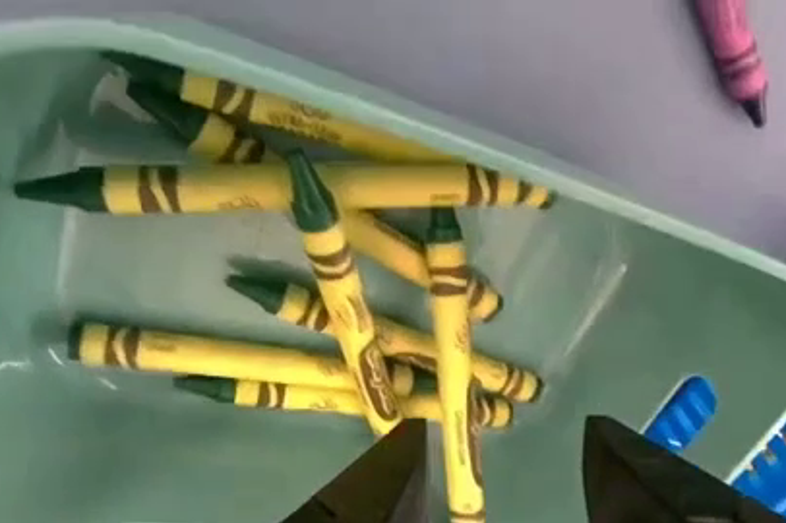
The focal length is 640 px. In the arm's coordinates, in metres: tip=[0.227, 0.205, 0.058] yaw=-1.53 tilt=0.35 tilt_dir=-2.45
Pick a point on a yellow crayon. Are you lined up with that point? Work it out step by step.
Yellow crayon: pixel (105, 345)
Where the gripper would land: (452, 309)
Error right in the image ~ -0.077 m
Error up in the image ~ -0.004 m
Image right, in the arm's axes = (cos(yaw), sin(yaw)) = (cos(-1.53), sin(-1.53)) = (0.041, -0.999)
Image up, in the arm's axes = (-sin(yaw), cos(yaw)) = (0.999, 0.041)
Move = error right * image right + error up * image up = -0.077 * (0.041, -0.999) + (-0.004) * (0.999, 0.041) = (-0.007, 0.077) m
New position = tip + move = (0.227, 0.205) + (-0.007, 0.077) = (0.220, 0.282) m
Distance to move = sqrt((-0.007)**2 + 0.077**2) = 0.077 m
Lined up (within 0.02 m)? 0.077 >= 0.02, so no
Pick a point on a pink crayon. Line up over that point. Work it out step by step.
Pink crayon: pixel (736, 78)
Where the gripper would land: (452, 309)
Error right in the image ~ 0.070 m
Error up in the image ~ 0.043 m
Image right, in the arm's axes = (cos(yaw), sin(yaw)) = (cos(-1.53), sin(-1.53)) = (0.041, -0.999)
Image up, in the arm's axes = (-sin(yaw), cos(yaw)) = (0.999, 0.041)
Move = error right * image right + error up * image up = 0.070 * (0.041, -0.999) + 0.043 * (0.999, 0.041) = (0.046, -0.068) m
New position = tip + move = (0.227, 0.205) + (0.046, -0.068) = (0.273, 0.137) m
Distance to move = sqrt(0.046**2 + (-0.068)**2) = 0.082 m
Lined up already (within 0.02 m)? 0.082 >= 0.02, so no
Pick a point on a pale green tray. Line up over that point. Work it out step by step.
Pale green tray: pixel (53, 452)
Where the gripper would land: (452, 309)
Error right in the image ~ -0.087 m
Error up in the image ~ -0.014 m
Image right, in the arm's axes = (cos(yaw), sin(yaw)) = (cos(-1.53), sin(-1.53)) = (0.041, -0.999)
Image up, in the arm's axes = (-sin(yaw), cos(yaw)) = (0.999, 0.041)
Move = error right * image right + error up * image up = -0.087 * (0.041, -0.999) + (-0.014) * (0.999, 0.041) = (-0.018, 0.086) m
New position = tip + move = (0.227, 0.205) + (-0.018, 0.086) = (0.209, 0.291) m
Distance to move = sqrt((-0.018)**2 + 0.086**2) = 0.088 m
Lined up already (within 0.02 m)? 0.088 >= 0.02, so no
